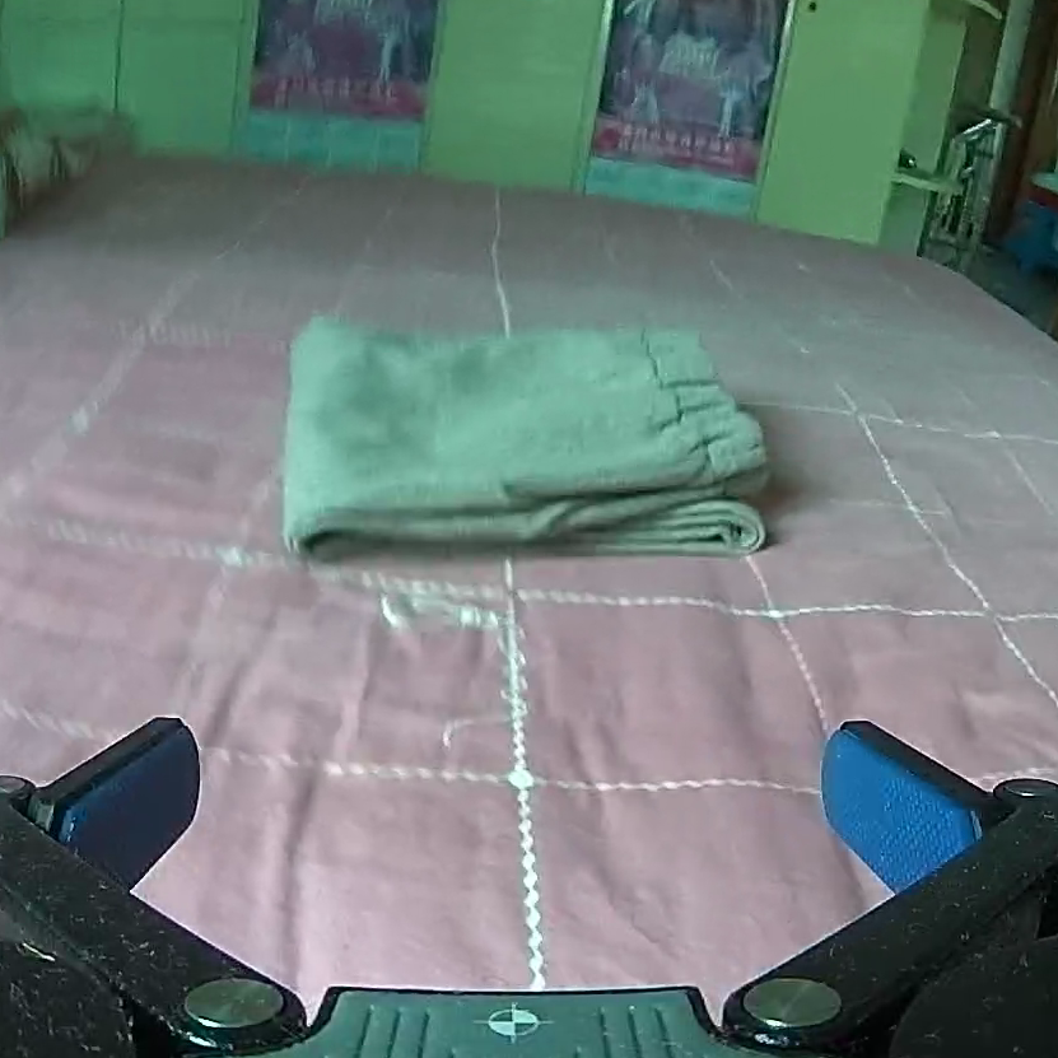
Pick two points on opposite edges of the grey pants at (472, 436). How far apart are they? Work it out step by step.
Physical span ≈ 30.6 cm
Edge pixels: (283, 436), (763, 436)
Span in pixels = 763 - 283 = 480 px
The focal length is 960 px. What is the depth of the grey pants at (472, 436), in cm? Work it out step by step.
Distance = focal length * physical span / span in pixels = 960 * 30.6 / 480 = 61.2 cm
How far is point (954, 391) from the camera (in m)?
0.91
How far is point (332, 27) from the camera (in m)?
1.83
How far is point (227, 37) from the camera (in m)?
1.82
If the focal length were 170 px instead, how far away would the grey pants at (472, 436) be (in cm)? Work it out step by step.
Distance = focal length * physical span / span in pixels = 170 * 30.6 / 480 = 10.8 cm
